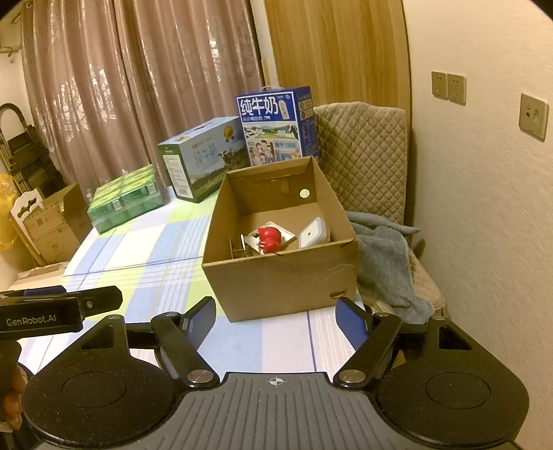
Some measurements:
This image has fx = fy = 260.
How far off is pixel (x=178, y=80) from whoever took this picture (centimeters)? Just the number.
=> 138.3
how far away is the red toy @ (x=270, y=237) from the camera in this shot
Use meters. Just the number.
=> 0.520
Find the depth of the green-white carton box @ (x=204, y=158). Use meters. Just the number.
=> 0.749
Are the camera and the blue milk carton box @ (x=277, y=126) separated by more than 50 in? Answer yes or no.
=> No
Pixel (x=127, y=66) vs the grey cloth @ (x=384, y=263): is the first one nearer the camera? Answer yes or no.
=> No
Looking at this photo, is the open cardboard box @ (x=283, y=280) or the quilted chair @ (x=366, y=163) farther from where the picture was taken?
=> quilted chair
